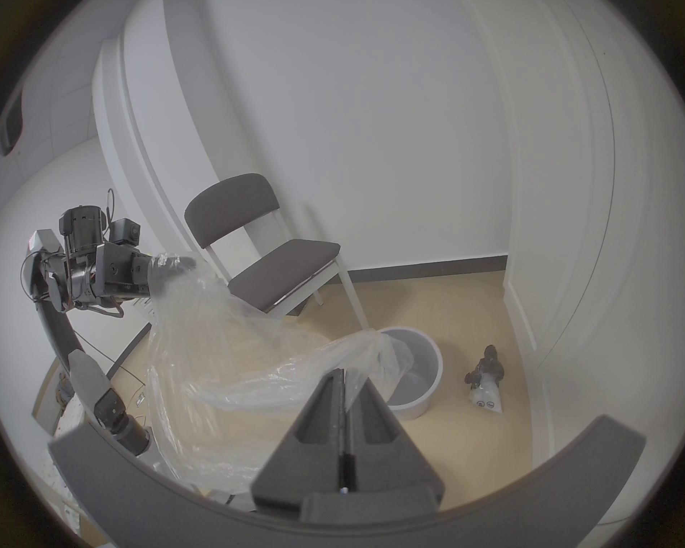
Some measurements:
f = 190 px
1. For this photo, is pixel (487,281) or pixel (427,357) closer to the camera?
pixel (427,357)
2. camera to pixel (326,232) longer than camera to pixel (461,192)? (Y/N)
Y
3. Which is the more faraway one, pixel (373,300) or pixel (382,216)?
pixel (373,300)
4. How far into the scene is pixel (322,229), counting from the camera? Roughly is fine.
about 40in
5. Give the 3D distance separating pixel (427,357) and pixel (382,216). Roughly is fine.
about 25in
